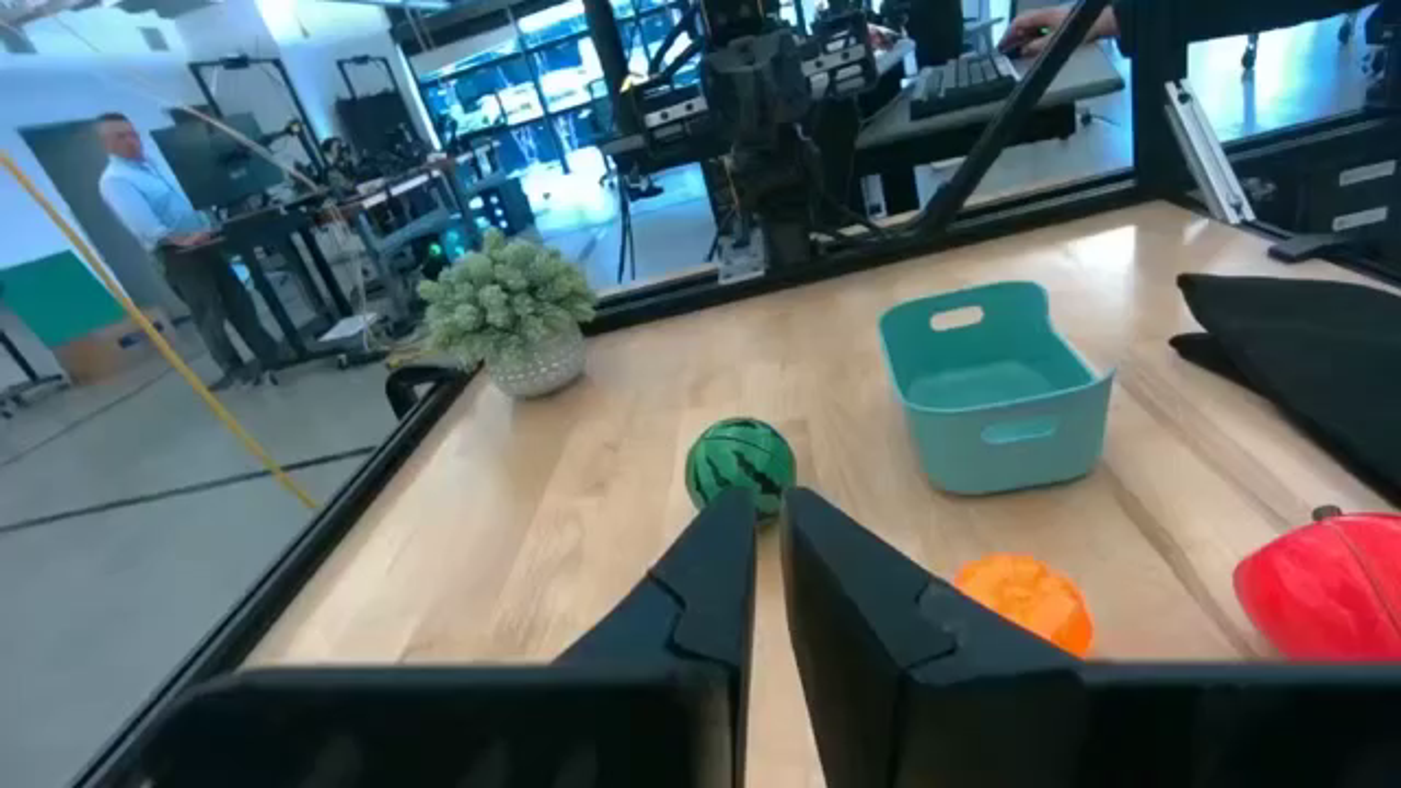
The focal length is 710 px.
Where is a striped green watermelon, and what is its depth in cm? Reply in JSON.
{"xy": [740, 456], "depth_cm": 36.5}
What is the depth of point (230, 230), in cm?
387.5
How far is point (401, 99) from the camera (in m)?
4.574
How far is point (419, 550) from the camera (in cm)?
47.5
